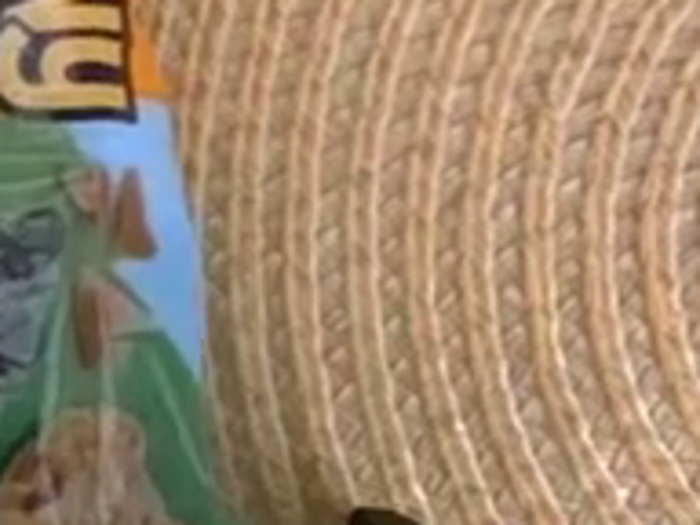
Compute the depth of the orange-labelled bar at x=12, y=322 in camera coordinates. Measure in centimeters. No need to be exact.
~9 cm
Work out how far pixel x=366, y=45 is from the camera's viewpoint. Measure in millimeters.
~118 mm
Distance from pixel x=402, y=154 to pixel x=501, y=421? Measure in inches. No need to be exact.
~1 in
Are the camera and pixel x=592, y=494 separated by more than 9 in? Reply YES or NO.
NO
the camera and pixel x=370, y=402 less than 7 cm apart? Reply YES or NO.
NO
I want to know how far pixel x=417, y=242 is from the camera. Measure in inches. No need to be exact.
~5 in
